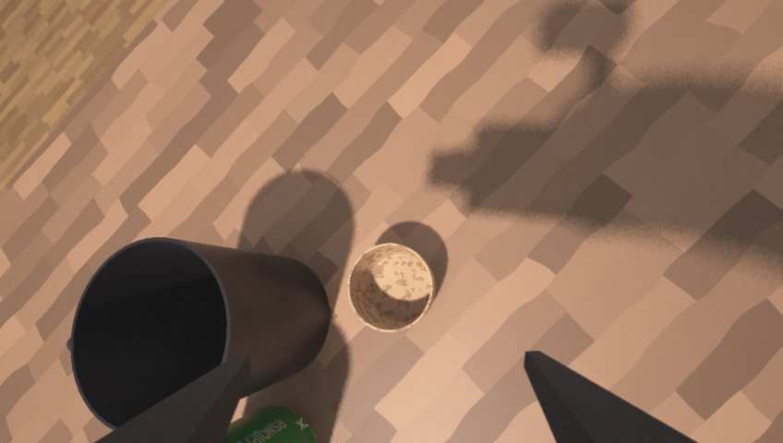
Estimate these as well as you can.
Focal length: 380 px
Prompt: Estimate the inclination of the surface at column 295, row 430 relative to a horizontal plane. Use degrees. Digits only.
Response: 90

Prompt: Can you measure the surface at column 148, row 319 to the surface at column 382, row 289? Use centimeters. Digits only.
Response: 14.1

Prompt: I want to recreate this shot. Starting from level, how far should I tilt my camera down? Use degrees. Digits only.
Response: 73

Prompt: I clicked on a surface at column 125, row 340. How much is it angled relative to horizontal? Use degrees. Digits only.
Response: 90

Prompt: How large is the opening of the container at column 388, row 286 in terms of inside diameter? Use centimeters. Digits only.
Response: 5.0

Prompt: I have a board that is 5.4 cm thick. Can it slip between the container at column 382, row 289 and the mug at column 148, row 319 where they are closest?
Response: No.

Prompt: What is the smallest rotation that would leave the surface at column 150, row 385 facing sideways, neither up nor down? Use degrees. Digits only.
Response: 0

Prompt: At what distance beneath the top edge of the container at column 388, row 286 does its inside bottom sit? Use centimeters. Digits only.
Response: 2.9

